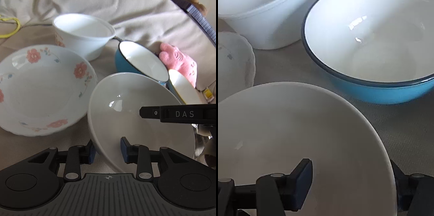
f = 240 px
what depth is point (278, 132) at Approximately 164 mm.
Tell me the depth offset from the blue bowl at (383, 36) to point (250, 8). Approximately 64 mm.
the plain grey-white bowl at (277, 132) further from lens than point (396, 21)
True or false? False.
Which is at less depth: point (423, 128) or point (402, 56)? Point (423, 128).
